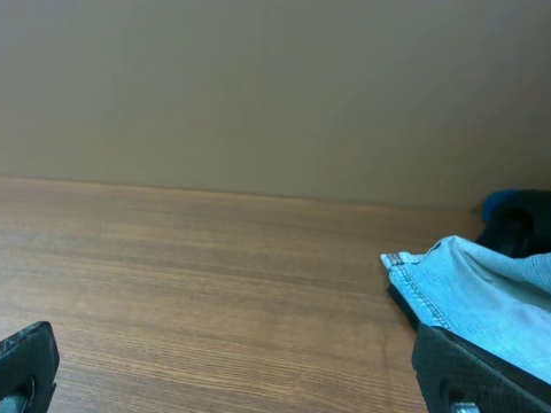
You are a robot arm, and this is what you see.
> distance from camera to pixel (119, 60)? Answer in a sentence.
From the viewpoint of this photo, pixel (119, 60) is 55.1 cm away.
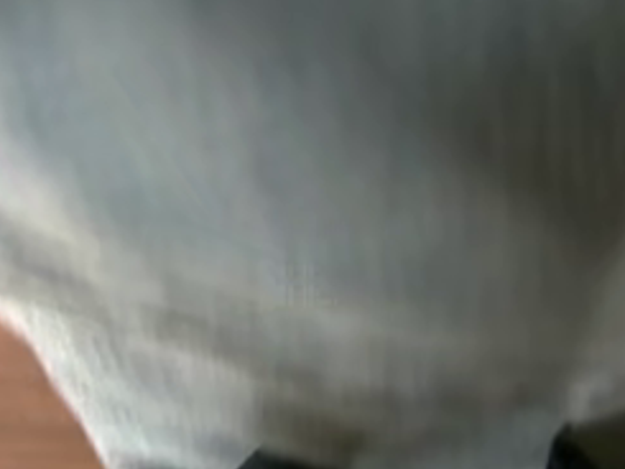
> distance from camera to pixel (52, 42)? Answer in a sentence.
From the viewpoint of this photo, pixel (52, 42) is 7.5 cm away.
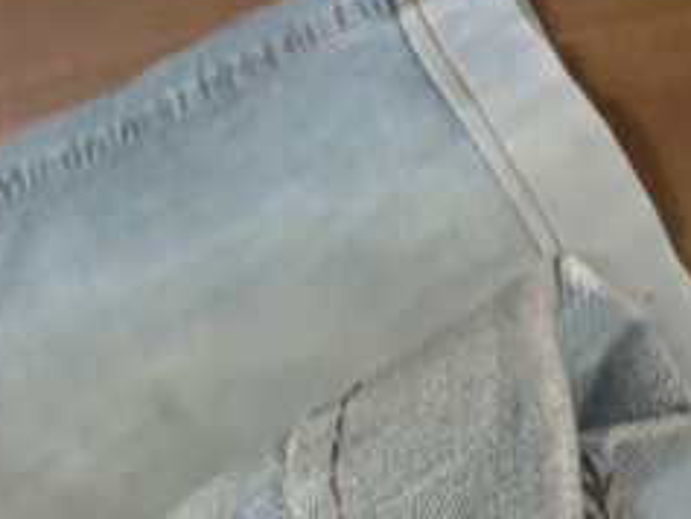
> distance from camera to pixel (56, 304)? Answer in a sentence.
From the viewpoint of this photo, pixel (56, 304) is 31.9 cm away.
